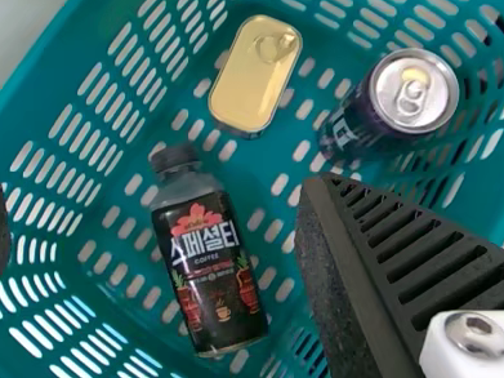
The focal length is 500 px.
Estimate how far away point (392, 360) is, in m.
0.070
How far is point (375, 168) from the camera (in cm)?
43.8
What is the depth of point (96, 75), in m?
0.339
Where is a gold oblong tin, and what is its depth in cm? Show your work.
Position in the image: (249, 85)
Edges: (230, 129), (279, 20)
Apparent size = sqrt((279 - 230)^2 + (129 - 20)^2) = 120 px
Physical size: about 10.4 cm
Distance = focal length * physical size / apparent size = 500 * 10.4 / 120 = 43.3 cm
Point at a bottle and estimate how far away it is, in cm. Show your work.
Position in the image: (197, 234)
Edges: (171, 147), (234, 350)
Apparent size = sqrt((234 - 171)^2 + (350 - 147)^2) = 213 px
Physical size: about 16.2 cm
Distance = focal length * physical size / apparent size = 500 * 16.2 / 213 = 38.0 cm
